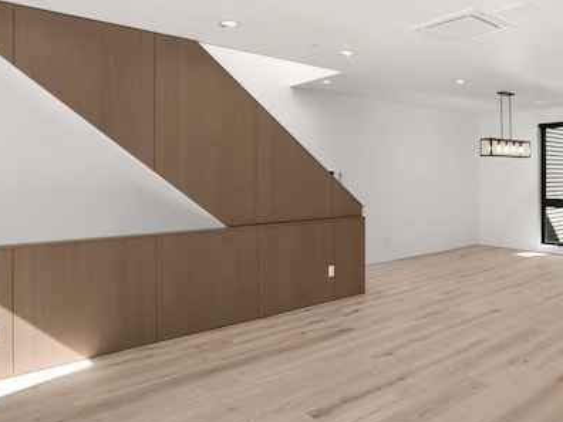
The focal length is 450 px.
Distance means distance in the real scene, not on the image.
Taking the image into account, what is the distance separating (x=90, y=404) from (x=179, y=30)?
2.89m

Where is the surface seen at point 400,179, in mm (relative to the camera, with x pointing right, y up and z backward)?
(2064, 542, -7552)

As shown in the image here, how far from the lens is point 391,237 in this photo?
7.47 meters

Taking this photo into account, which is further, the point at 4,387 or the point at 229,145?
the point at 229,145

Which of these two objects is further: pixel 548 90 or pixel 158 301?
pixel 548 90

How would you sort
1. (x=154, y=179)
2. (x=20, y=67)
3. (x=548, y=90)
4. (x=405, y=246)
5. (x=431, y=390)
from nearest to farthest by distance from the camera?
(x=431, y=390), (x=20, y=67), (x=154, y=179), (x=548, y=90), (x=405, y=246)

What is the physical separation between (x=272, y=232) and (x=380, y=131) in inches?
133

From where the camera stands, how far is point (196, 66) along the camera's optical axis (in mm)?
4248

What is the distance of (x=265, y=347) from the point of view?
12.9ft

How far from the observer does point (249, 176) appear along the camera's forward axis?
15.3 ft

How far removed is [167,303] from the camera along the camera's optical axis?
4221 mm

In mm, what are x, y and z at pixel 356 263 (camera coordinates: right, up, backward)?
(929, -637, -5488)

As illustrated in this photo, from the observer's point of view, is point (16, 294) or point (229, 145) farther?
point (229, 145)

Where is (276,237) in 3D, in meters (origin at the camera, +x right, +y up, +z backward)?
(-0.03, -0.27, -4.82)

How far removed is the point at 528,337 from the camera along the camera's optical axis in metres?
3.79

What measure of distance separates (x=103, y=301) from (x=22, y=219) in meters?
1.36

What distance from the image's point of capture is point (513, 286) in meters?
5.52

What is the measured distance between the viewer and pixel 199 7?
339 centimetres

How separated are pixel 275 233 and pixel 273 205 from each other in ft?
1.01

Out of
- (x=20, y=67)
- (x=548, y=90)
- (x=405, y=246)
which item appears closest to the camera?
(x=20, y=67)

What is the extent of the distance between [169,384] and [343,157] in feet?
14.3

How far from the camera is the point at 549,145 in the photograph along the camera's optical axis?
7.78 m

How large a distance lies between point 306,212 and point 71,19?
286 cm
